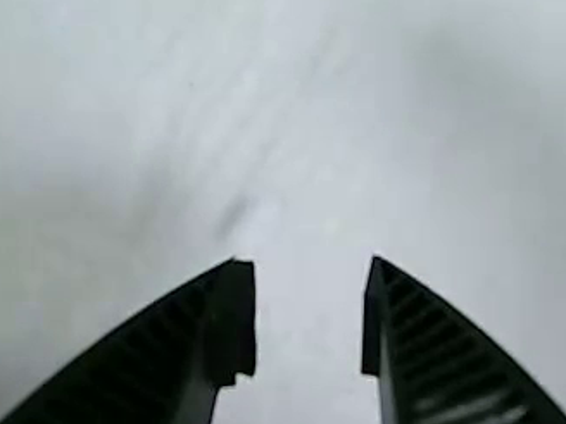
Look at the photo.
**Question:** What's the camera depth reading for the point at (299,111)?
A. 41 millimetres
B. 197 millimetres
C. 19 millimetres
D. 90 millimetres
**Answer:** B

**Question:** Which one is less deep in the scene, the point at (480,62) or the point at (156,245)?
A. the point at (480,62)
B. the point at (156,245)
**Answer:** B

**Question:** For my depth test, please say which of the point at (163,312) and the point at (99,42) is the farther object.
A. the point at (99,42)
B. the point at (163,312)
**Answer:** A

